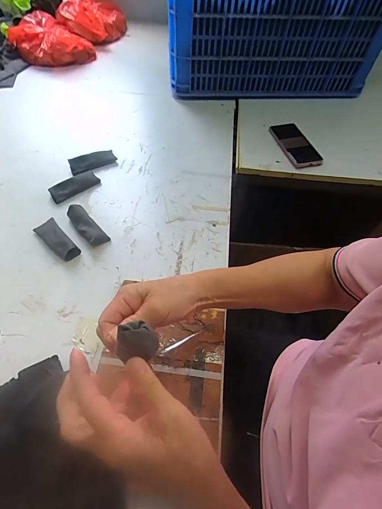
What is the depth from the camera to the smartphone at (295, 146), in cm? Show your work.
Edges: (278, 124), (312, 166)
Physical size parallel to the image plane ≈ 13.2 cm
Apparent size = √((312 − 278)² + (166 − 124)²) = 54 px
Focal length ≈ 280 px
Depth = focal length × physical size ÷ apparent size = 280 × 13.2 ÷ 54 = 68.4 cm
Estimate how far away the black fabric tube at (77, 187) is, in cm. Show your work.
Edges: (51, 197), (95, 175)
Physical size parallel to the image plane ≈ 10.6 cm
Apparent size = √((95 − 51)² + (197 − 175)²) = 49 px
Depth = focal length × physical size ÷ apparent size = 280 × 10.6 ÷ 49 = 60.6 cm
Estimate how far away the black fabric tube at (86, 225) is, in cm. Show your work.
Edges: (69, 206), (102, 244)
Physical size parallel to the image plane ≈ 9.8 cm
Apparent size = √((102 − 69)² + (244 − 206)²) = 50 px
Depth = focal length × physical size ÷ apparent size = 280 × 9.8 ÷ 50 = 54.9 cm
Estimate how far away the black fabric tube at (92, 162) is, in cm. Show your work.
Edges: (70, 168), (114, 154)
Physical size parallel to the image plane ≈ 10.7 cm
Apparent size = √((114 − 70)² + (168 − 154)²) = 46 px
Depth = focal length × physical size ÷ apparent size = 280 × 10.7 ÷ 46 = 65.1 cm
